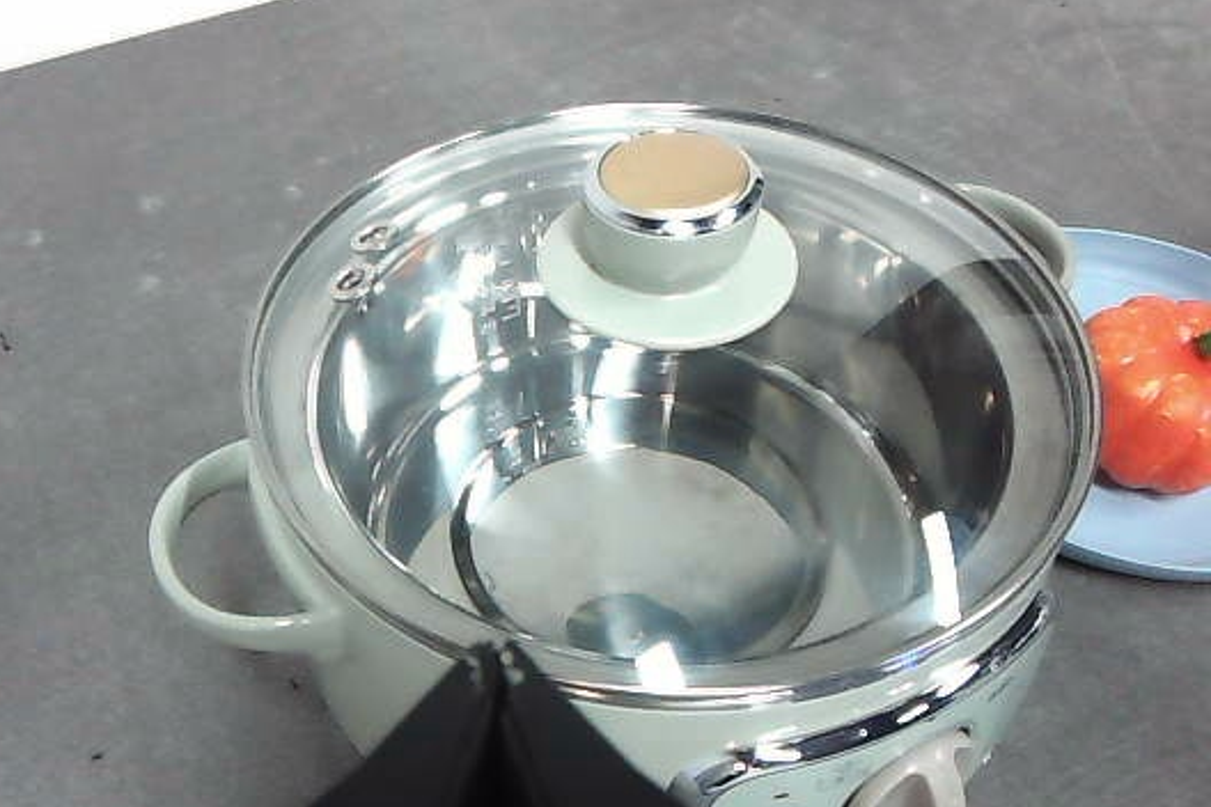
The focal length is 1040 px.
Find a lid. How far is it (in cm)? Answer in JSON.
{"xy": [776, 487], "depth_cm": 38.2}
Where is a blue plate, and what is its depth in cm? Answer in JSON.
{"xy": [1131, 533], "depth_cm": 41.4}
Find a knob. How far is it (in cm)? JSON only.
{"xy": [913, 796], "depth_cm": 26.5}
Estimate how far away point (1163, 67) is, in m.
0.633
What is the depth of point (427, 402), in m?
0.366
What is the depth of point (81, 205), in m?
0.605
